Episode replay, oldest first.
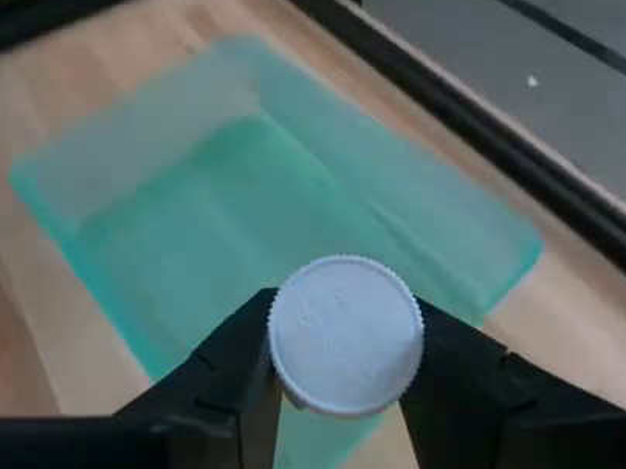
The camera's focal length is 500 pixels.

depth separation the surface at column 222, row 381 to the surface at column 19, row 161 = 328 mm
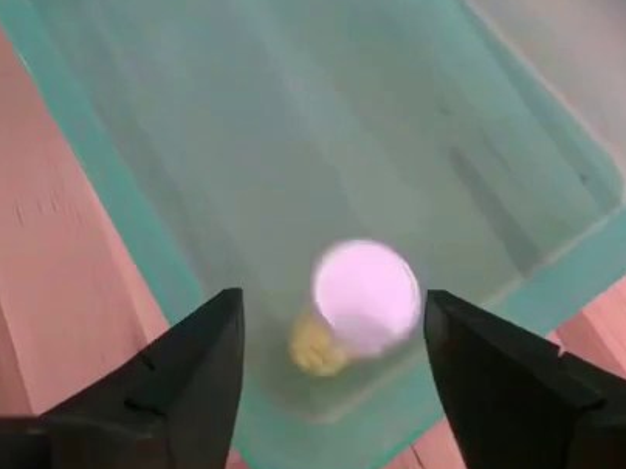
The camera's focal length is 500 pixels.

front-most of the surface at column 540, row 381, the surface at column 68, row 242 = the surface at column 540, row 381
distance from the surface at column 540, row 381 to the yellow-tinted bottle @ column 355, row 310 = 51 mm
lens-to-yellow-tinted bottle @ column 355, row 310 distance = 114 mm
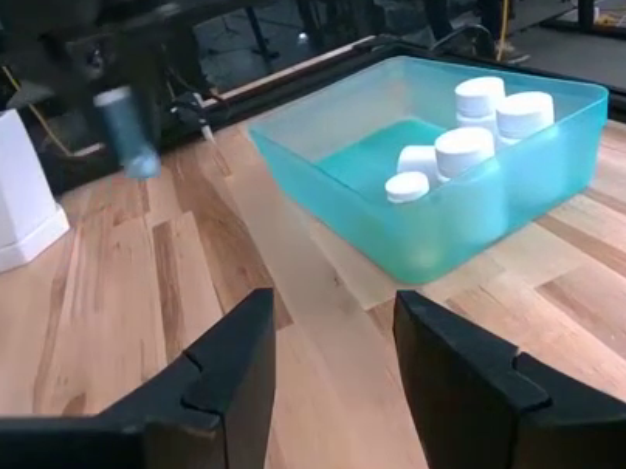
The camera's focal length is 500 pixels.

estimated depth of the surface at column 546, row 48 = 3197 mm
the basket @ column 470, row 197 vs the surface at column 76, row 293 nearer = the basket @ column 470, row 197
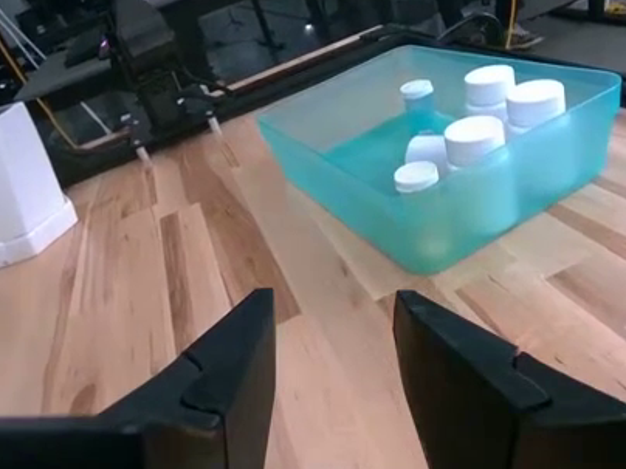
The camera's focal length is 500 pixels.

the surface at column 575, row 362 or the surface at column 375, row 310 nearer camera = the surface at column 575, row 362
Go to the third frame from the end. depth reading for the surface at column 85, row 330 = 182 mm
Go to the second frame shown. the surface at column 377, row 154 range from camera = 206 mm
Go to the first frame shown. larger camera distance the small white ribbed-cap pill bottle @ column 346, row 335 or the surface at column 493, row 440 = the small white ribbed-cap pill bottle @ column 346, row 335
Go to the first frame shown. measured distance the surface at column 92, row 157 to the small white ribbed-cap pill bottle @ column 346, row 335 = 364 mm
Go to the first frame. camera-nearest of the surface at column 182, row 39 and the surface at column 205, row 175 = the surface at column 205, row 175
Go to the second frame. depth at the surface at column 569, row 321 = 189 mm
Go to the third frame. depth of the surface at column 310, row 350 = 314 mm
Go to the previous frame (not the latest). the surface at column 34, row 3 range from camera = 236 mm
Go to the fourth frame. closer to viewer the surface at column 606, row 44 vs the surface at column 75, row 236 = the surface at column 75, row 236
